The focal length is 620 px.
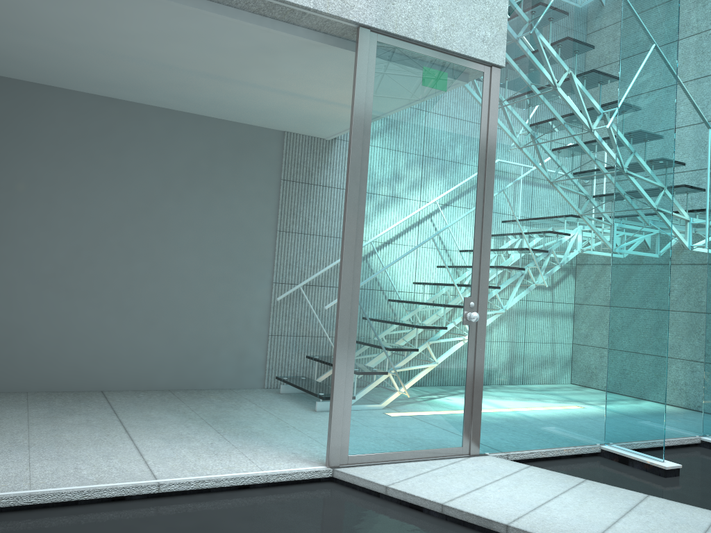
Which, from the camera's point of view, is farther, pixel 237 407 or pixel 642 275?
pixel 237 407

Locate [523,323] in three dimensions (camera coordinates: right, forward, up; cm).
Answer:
(91, 334, -43)

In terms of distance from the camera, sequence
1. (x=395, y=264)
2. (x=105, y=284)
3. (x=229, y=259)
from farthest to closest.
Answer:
(x=229, y=259), (x=105, y=284), (x=395, y=264)

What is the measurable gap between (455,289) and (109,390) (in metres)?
2.54

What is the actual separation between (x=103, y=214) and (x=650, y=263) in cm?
347

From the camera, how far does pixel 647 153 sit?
3539mm

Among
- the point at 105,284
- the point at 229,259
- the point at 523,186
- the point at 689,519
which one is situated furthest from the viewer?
the point at 229,259

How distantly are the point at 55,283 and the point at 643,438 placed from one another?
12.2 feet

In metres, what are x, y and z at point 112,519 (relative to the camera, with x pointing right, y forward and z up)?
(-0.86, 2.16, -0.97)

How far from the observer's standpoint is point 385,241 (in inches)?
116

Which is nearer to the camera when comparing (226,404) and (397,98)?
(397,98)

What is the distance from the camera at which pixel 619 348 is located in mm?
3582

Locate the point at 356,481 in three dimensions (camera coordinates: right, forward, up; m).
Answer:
(0.00, 2.66, -1.02)

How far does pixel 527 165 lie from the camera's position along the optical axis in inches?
133

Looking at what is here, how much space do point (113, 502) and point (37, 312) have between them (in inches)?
82.5

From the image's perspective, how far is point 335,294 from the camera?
5.00m

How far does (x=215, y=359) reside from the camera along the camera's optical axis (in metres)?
4.53

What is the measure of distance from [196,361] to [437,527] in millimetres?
2620

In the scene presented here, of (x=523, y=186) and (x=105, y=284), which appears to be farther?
(x=105, y=284)

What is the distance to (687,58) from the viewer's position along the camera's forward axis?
4090 millimetres

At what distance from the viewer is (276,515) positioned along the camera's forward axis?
90.7 inches

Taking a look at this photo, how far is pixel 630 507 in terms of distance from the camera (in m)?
2.50

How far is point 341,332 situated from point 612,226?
1.90m
